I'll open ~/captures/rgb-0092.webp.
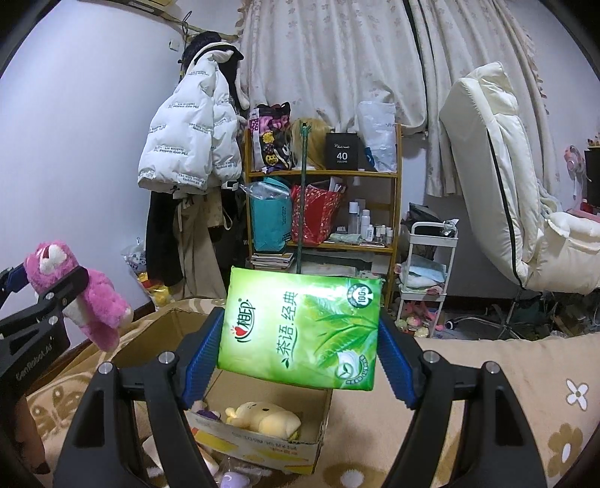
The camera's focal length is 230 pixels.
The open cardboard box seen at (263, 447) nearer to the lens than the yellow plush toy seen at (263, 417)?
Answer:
yes
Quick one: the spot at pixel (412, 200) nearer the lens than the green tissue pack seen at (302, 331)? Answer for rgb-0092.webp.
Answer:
no
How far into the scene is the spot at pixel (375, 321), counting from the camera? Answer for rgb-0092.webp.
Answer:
Close to 9.4 cm.
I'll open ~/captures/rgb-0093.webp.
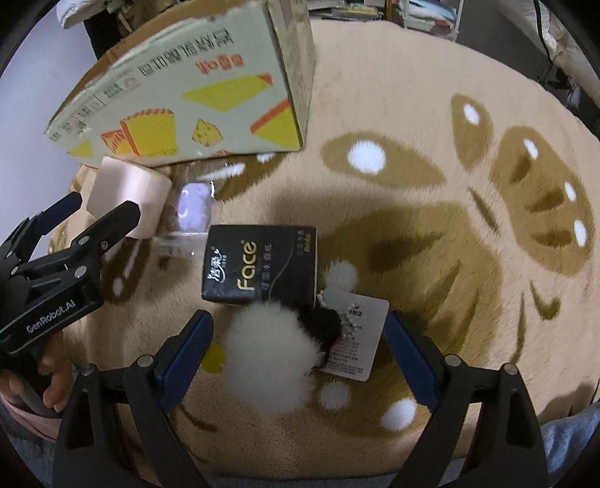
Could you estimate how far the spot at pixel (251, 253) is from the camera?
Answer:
Around 12.4 cm.
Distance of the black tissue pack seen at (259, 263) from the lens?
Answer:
The camera is 12.2 cm from the black tissue pack seen at (259, 263).
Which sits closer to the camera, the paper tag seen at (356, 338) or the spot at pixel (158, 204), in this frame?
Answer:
The paper tag seen at (356, 338) is closer to the camera.
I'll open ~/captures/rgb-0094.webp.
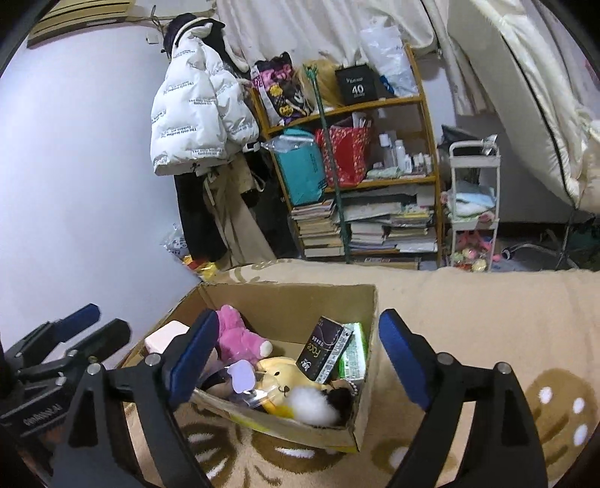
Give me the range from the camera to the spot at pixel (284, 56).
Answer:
Somewhere near 72.1 cm.
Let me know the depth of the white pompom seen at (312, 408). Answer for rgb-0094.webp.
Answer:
Maybe 14.4 cm.
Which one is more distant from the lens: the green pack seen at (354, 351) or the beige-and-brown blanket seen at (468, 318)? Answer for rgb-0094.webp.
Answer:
The beige-and-brown blanket is the more distant one.
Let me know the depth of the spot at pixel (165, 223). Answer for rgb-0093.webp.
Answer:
The camera is 16.9 cm from the spot at pixel (165, 223).
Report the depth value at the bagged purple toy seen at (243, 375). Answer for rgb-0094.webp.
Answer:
Looks like 21.7 cm.
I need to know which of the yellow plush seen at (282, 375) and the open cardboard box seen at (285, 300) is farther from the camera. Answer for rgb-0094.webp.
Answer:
It's the open cardboard box.
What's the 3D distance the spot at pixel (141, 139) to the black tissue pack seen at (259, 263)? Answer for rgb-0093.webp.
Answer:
Estimated: 13.8 cm.
